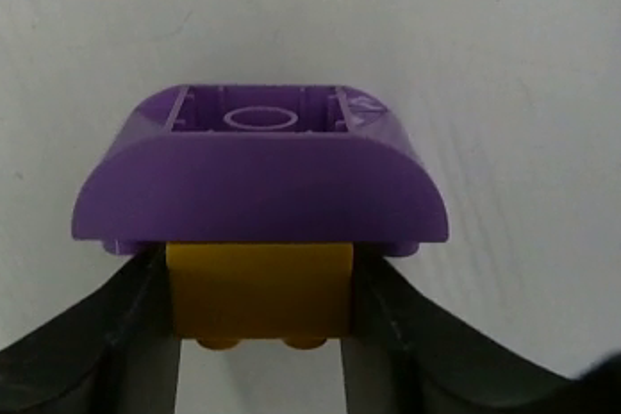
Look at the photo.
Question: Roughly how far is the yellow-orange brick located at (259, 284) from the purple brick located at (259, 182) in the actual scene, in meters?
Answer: I'd say 0.020 meters.

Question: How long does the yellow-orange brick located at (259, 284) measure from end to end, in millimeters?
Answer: around 30 millimeters

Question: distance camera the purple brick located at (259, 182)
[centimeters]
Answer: Roughly 11.0 centimeters.

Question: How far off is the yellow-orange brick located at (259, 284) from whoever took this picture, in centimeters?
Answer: Estimated at 11.9 centimeters.

